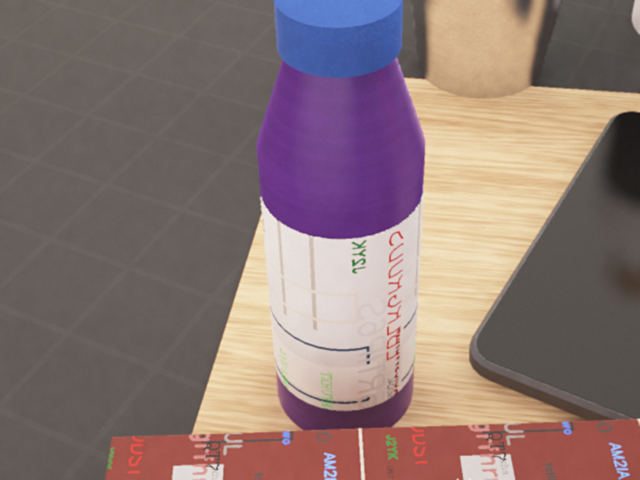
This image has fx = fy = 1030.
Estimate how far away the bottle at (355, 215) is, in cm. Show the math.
Physical size ≈ 4.2 cm
Opposite edges: (262, 215), (422, 215)
Apparent size = 422 - 262 = 160 px
Distance from the camera = focal length × physical size / apparent size = 1030 × 4.2 / 160 = 27.0 cm
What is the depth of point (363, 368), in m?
0.292
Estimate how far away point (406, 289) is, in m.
0.282
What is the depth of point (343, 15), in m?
0.230
